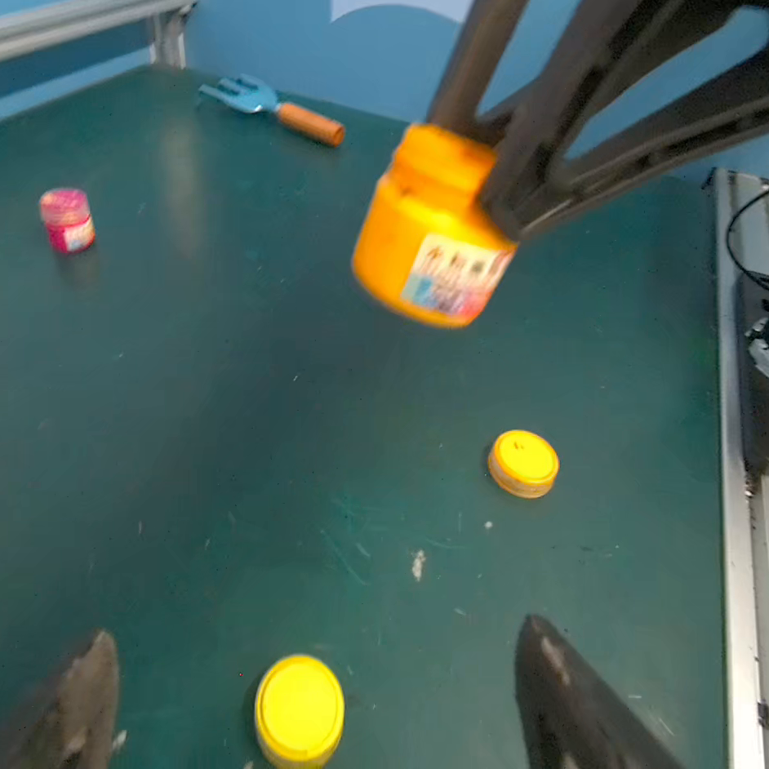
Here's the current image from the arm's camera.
Suppose a pointer is wrongly resting on the small magenta paint jar near <63, 206> instead of the orange-yellow plastic paint jar near <433, 253>. To fix it, should it slide left or right in the picture?

Right.

Moving straight at a fixed speed, which of the orange-yellow plastic paint jar near <433, 253> or the small magenta paint jar near <63, 206> would take the camera fewer seconds to touch?

The orange-yellow plastic paint jar.

If a visual-servo error is the orange-yellow plastic paint jar near <433, 253>'s pixel position minus the small magenta paint jar near <63, 206>'s, does the x part of that error point right or left?

Right.

